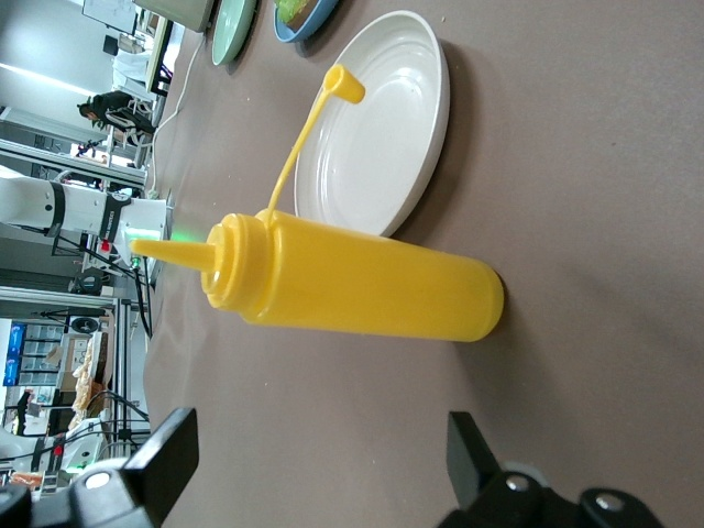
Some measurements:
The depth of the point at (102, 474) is 4 inches.
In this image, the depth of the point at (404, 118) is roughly 13 inches.
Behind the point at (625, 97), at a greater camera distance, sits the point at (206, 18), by 35 inches.
